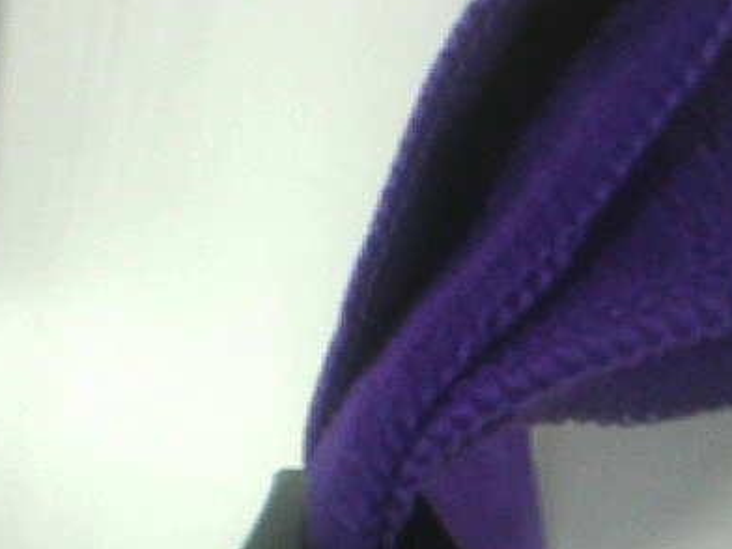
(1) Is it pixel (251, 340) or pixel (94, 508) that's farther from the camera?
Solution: Pixel (94, 508).
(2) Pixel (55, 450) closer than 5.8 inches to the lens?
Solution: No.
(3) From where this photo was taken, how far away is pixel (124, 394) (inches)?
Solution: Approximately 13.3 inches.
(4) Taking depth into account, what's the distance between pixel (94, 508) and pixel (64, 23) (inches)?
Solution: Approximately 7.1 inches.
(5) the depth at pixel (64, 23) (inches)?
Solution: Approximately 13.0 inches.
